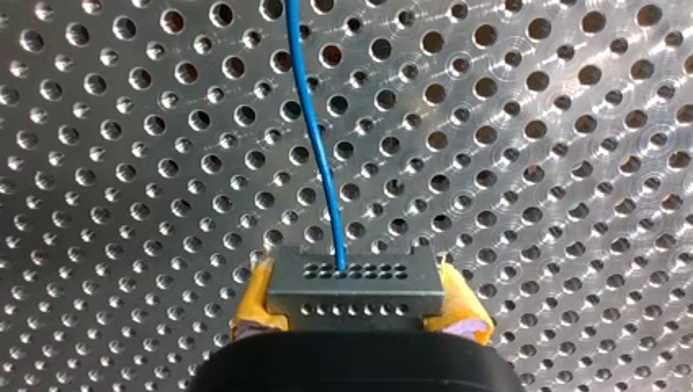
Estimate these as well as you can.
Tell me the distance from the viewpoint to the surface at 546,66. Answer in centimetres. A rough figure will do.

~19 centimetres

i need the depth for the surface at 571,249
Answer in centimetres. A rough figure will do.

~23 centimetres

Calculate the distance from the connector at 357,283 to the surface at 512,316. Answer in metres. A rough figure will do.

~0.16 metres

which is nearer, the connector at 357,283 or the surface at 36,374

The connector at 357,283

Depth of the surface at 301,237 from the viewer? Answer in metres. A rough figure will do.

~0.24 metres

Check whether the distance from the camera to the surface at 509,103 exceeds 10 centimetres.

Yes

